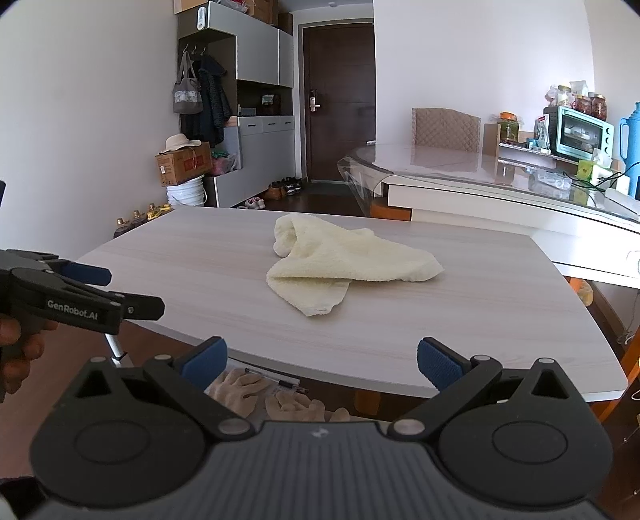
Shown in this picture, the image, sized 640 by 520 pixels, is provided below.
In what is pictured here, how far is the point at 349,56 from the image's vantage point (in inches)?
112.73

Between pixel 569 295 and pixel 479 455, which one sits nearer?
pixel 479 455

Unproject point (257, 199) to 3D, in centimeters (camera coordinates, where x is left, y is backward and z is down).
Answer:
(60.8, -278.5, -68.8)

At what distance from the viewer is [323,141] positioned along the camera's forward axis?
11.404 ft

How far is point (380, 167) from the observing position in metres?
0.543

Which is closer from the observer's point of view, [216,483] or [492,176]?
[216,483]

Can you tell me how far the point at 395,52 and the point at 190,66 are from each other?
1683mm

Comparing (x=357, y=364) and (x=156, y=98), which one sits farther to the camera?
(x=156, y=98)

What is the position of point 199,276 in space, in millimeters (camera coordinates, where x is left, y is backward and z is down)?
(155, -362, 7)

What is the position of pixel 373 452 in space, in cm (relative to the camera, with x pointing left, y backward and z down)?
(-1.0, -4.8, 3.4)

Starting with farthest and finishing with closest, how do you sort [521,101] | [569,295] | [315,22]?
1. [315,22]
2. [521,101]
3. [569,295]

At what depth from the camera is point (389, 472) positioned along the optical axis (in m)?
0.043

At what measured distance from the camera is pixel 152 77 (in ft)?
5.433

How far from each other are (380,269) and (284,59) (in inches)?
135.45

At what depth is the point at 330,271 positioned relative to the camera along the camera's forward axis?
0.318 metres

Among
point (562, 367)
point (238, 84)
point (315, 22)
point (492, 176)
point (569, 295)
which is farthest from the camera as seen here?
point (315, 22)

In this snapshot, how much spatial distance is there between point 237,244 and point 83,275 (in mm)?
256

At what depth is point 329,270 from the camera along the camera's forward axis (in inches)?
12.50

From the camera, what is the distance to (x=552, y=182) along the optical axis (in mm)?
502

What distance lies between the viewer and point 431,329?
0.857 ft

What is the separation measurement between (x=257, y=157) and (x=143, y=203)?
1.254 m

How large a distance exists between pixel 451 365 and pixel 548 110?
2.034m

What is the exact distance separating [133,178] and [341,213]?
70.68 inches
